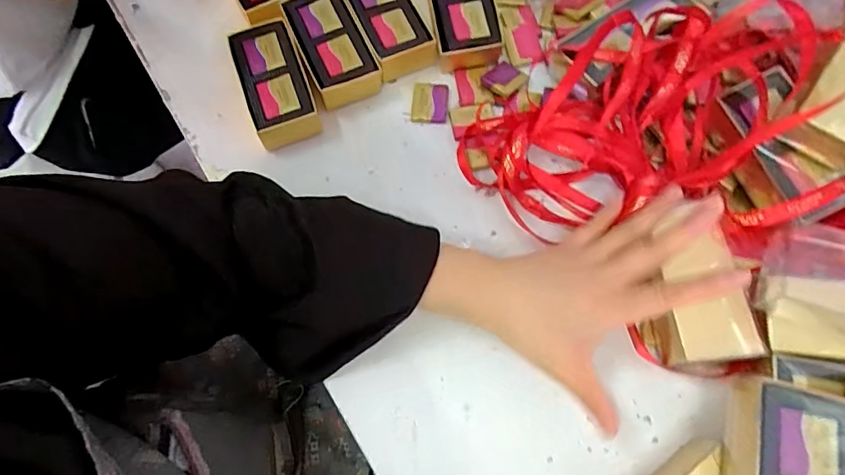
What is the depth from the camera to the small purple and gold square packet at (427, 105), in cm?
42.9
